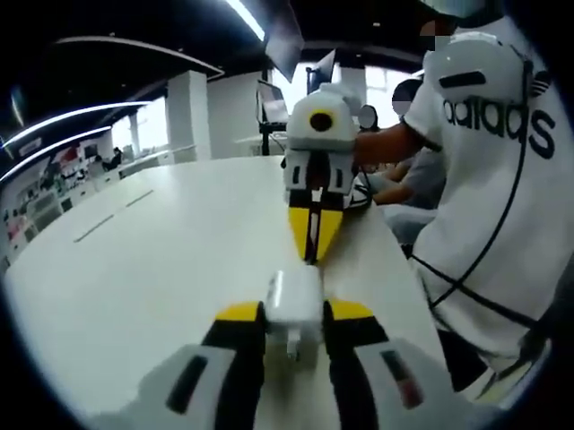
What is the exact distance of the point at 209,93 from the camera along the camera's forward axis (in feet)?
13.83

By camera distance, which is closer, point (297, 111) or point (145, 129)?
point (297, 111)

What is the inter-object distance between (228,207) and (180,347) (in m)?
0.25

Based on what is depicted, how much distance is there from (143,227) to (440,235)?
0.52m

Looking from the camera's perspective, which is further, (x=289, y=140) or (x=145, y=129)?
(x=145, y=129)

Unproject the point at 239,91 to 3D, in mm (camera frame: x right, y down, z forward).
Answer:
(-1392, -3305, 4158)

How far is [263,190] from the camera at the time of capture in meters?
0.39

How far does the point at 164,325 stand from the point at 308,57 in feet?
16.85

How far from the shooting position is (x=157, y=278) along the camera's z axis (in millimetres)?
156

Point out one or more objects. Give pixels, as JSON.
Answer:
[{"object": "white shirt", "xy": [502, 179]}]

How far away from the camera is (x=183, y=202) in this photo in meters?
0.35

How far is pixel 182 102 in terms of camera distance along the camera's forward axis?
3.43 metres

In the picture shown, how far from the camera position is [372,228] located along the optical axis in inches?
9.30

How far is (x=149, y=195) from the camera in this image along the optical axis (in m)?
0.42

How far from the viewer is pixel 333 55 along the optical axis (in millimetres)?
1156

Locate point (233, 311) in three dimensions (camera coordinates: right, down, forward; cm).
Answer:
(-3.1, 5.3, 9.0)

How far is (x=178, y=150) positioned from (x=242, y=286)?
4305 millimetres

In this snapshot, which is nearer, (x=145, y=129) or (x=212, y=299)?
(x=212, y=299)
